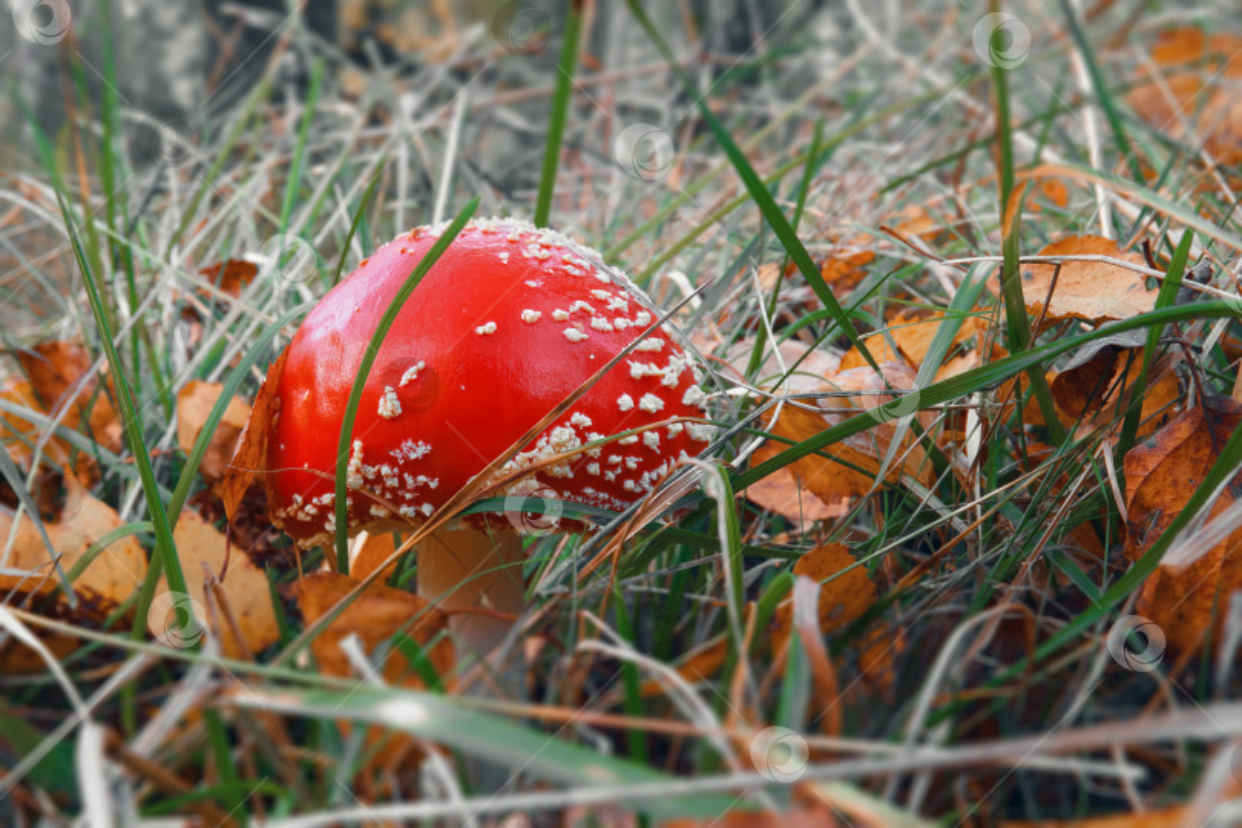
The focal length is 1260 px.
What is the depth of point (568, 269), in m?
0.267
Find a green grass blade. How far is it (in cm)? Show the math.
Location: (128, 419)
Edges: (57, 192), (180, 591)
Apparent size = sqrt((180 - 57)^2 + (591 - 192)^2) = 418 px
Physical size ≈ 8.0 cm
Depth = focal length * physical size / apparent size = 1260 * 8.0 / 418 = 24.1 cm
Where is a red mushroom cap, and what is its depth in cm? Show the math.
Location: (477, 382)
Edges: (272, 422), (683, 348)
Apparent size = sqrt((683 - 272)^2 + (422 - 348)^2) = 418 px
Physical size ≈ 8.4 cm
Depth = focal length * physical size / apparent size = 1260 * 8.4 / 418 = 25.3 cm
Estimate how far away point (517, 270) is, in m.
0.261
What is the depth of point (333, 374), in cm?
25.2
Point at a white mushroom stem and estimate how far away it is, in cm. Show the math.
Location: (474, 583)
Edges: (453, 526), (494, 652)
Apparent size = sqrt((494 - 453)^2 + (652 - 526)^2) = 133 px
Physical size ≈ 3.0 cm
Depth = focal length * physical size / apparent size = 1260 * 3.0 / 133 = 28.4 cm
